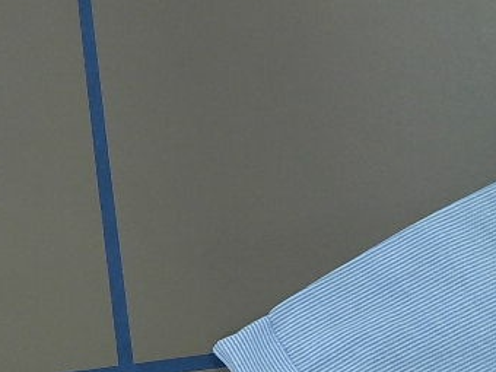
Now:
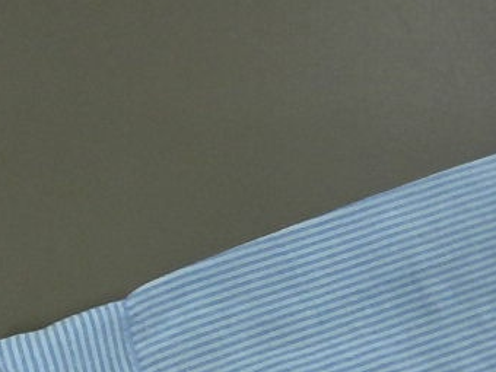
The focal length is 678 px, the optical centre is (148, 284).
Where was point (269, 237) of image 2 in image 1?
[325, 276]
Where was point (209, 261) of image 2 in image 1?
[300, 292]
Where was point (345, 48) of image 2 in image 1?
[343, 185]
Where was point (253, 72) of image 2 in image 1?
[303, 206]
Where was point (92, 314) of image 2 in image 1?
[255, 323]
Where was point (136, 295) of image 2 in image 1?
[272, 312]
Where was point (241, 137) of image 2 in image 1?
[304, 235]
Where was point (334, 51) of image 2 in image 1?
[338, 188]
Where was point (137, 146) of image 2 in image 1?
[259, 249]
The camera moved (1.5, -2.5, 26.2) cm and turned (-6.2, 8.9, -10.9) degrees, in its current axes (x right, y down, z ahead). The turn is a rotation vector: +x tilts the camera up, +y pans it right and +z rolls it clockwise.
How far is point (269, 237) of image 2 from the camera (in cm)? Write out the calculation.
Same point in image 1: (325, 276)
Lens distortion: small
Corrected for the turn = (325, 276) rotated by (6.2, -8.9, 10.9) degrees = (222, 227)
Shift in x = 222 - 269 = -47 px
Pixels from centre = 222 - 148 = 74 px
Depth = (focal length * move right - pixels from centre * move ahead) / shift = (678 * 1.5 - 74 * 26.2) / (-47) = (1017 - 1938.8) / (-47) = -921.8 / (-47) = 19.6 cm
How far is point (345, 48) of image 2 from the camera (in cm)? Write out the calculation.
Same point in image 1: (343, 185)
Lens distortion: small
Corrected for the turn = (343, 185) rotated by (6.2, -8.9, 10.9) degrees = (258, 142)
Shift in y = 142 - 48 = 94 px
Pixels from centre = 142 - 284 = -142 px
Depth = (focal length * move down - pixels from centre * move ahead) / shift = (678 * (-2.5) - (-142) * 26.2) / 94 = (-1695 - (-3720.4)) / 94 = 2025.4 / 94 = 21.5 cm
